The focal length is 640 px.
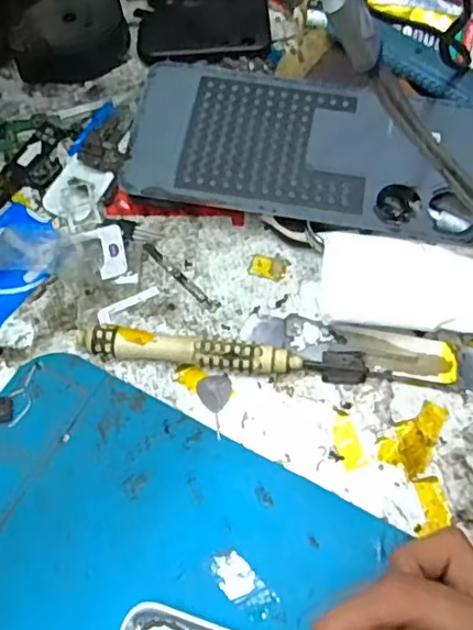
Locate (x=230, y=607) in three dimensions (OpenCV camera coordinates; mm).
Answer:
(-2, 103, 228)

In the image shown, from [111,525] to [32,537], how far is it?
0.095 ft

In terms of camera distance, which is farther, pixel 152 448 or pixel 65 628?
pixel 152 448

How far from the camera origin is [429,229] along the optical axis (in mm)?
279

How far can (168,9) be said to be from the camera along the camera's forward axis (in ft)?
1.22

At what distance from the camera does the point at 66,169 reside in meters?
0.32

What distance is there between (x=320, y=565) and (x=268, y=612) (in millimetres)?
24

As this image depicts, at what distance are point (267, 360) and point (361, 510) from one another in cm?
6.8

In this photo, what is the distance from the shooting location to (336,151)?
294 mm

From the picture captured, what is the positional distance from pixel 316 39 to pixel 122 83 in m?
0.11

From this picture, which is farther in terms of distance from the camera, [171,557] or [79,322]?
[79,322]

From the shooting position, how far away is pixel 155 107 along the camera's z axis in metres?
0.30

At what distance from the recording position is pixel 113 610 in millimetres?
229

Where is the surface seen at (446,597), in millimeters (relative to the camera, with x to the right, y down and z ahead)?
(62, 83, 187)

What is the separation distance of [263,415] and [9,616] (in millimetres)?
116

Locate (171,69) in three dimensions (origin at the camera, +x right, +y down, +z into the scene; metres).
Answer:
(-0.032, -0.120, 0.312)

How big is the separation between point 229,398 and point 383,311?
0.07m

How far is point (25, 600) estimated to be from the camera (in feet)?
0.76

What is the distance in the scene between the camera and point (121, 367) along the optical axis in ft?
0.90

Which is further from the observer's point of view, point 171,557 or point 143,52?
point 143,52

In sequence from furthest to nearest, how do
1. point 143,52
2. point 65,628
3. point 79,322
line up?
point 143,52, point 79,322, point 65,628

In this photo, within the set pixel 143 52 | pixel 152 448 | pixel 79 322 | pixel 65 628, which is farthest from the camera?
pixel 143 52

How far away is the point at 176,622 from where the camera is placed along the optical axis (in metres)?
0.22
